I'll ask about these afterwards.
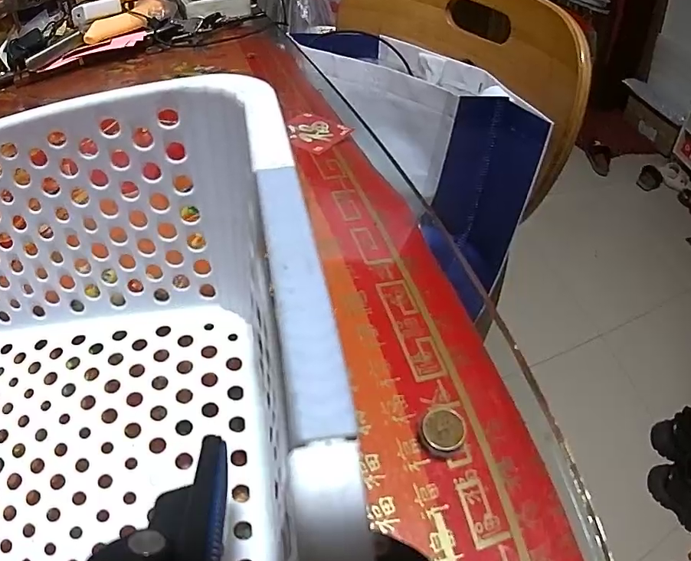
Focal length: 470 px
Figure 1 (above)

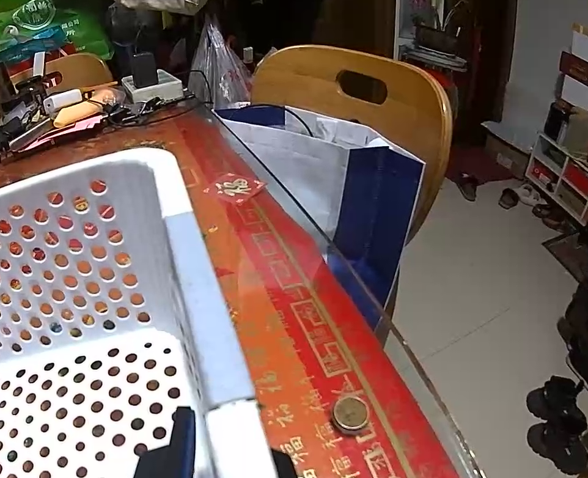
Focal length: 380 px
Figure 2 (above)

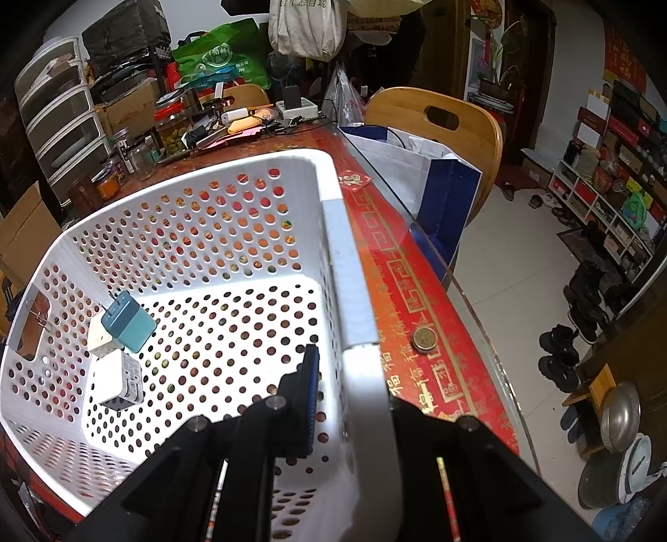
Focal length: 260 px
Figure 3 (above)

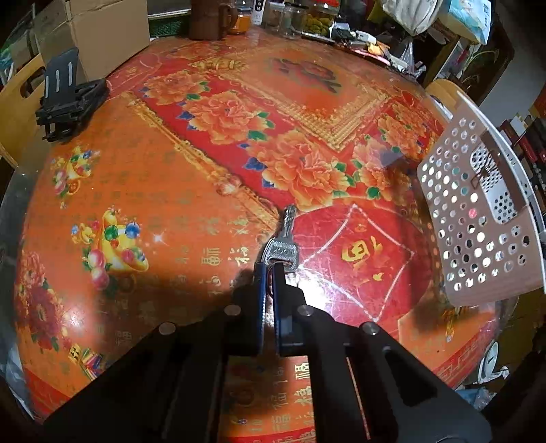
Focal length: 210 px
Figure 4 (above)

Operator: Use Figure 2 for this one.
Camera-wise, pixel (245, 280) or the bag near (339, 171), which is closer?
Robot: Pixel (245, 280)
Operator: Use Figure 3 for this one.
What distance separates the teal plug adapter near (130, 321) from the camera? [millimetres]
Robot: 186 mm
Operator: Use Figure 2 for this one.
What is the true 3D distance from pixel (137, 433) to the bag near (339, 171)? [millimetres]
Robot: 432 mm
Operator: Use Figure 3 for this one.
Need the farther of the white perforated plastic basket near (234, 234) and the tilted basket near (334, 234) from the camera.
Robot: The white perforated plastic basket
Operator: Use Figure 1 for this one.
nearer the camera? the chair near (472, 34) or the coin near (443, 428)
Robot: The coin
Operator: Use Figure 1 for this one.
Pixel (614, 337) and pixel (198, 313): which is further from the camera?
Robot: Pixel (614, 337)
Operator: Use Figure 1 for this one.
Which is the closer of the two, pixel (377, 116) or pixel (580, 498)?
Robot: Pixel (580, 498)
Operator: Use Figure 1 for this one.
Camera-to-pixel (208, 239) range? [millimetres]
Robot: 203 mm
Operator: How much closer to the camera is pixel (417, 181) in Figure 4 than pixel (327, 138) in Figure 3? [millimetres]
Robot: 272 mm
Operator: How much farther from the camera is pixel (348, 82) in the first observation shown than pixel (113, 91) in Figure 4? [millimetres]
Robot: 297 mm
